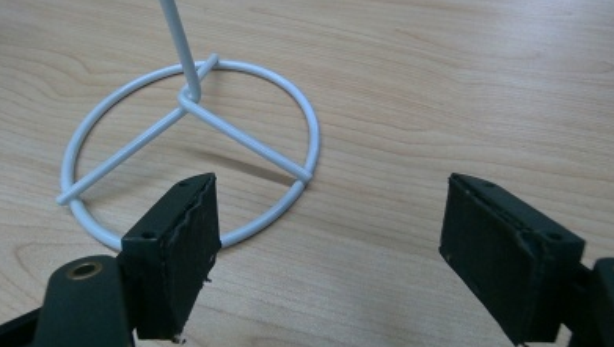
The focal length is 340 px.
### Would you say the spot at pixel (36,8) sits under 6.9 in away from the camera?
no

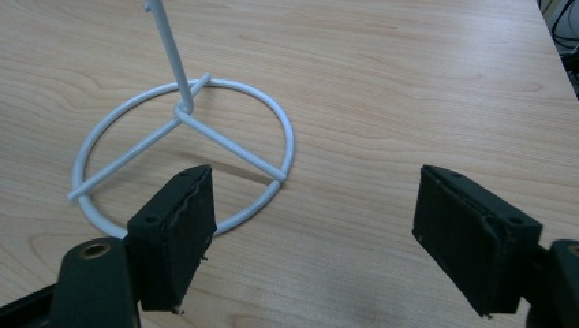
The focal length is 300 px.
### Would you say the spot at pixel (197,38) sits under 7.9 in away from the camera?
no

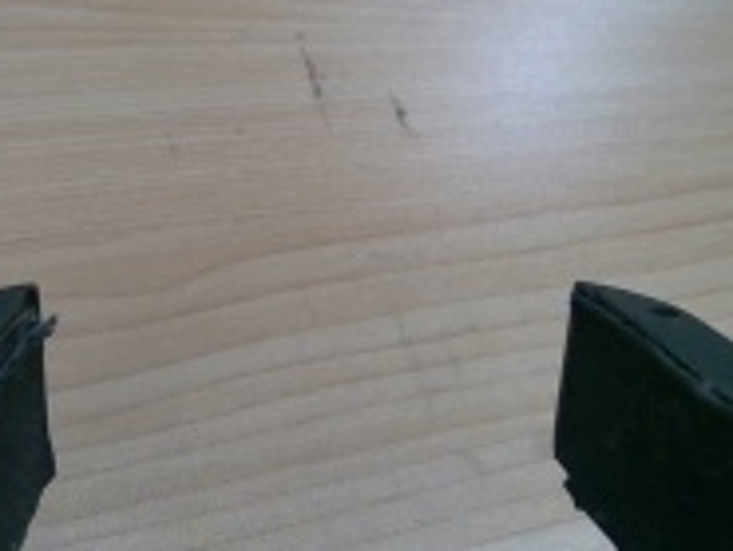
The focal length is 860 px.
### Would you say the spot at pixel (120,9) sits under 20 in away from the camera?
yes

